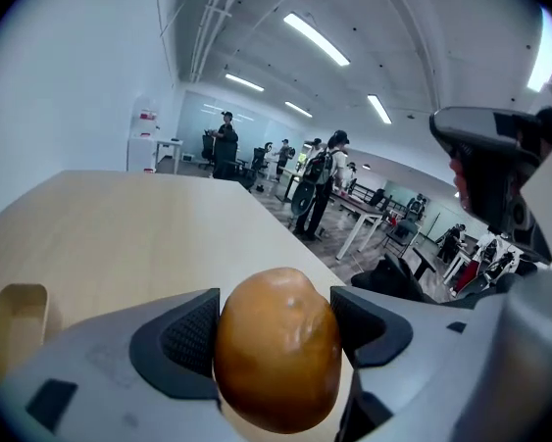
- need distance the surface at x=272, y=225 to the surface at x=378, y=242
Use m.
- 3.17 meters
- Tell me how far into the scene the surface at x=378, y=242 sits, measured from the camera. Use m.
- 2.76 meters
- What's the distance to the surface at x=185, y=238 from the camera position in m?
- 0.31 meters
